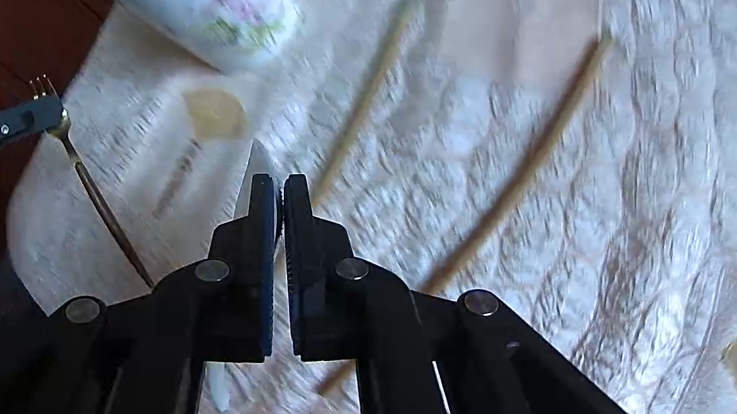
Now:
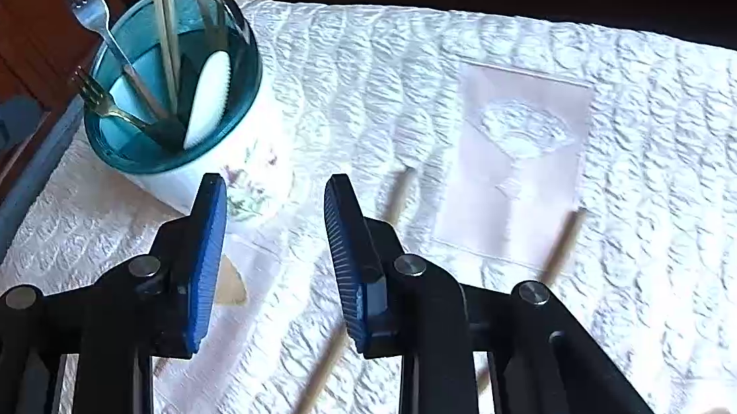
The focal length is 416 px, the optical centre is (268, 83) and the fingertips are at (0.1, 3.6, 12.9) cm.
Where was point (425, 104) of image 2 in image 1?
out of view
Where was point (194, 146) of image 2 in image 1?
out of view
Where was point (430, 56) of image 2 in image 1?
out of view
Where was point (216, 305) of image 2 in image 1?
[215, 143]
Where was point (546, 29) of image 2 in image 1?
out of view
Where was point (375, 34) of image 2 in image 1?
out of view
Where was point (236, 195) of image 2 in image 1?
[228, 19]
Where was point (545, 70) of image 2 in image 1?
out of view
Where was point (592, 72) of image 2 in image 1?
out of view
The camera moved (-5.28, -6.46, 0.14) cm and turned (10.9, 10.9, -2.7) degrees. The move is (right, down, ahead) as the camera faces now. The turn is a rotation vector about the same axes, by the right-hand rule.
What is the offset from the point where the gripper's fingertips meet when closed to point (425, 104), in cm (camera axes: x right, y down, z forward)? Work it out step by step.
Match in image 1: out of view, so can't triangulate
Estimated depth ≈ 28.7 cm
Right of the camera ≈ 11.5 cm
Down from the camera ≈ 1.6 cm
Offset = (right, down, depth) - fingertips = (11.5, 1.6, 28.7) - (0.1, 3.6, 12.9) = (11.4, -2.0, 15.8) cm
Between the fingers? no
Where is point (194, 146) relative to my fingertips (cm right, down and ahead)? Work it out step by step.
Match in image 1: out of view, so can't triangulate
Estimated depth ≈ 20.9 cm
Right of the camera = (x - centre x) * depth / focal length = (194 - 268) * 20.9 / 416 = -3.7 cm
Down from the camera = (y - centre y) * depth / focal length = (146 - 83) * 20.9 / 416 = 3.2 cm
Offset = (right, down, depth) - fingertips = (-3.7, 3.2, 20.9) - (0.1, 3.6, 12.9) = (-3.8, -0.4, 8.0) cm
Between the fingers? no
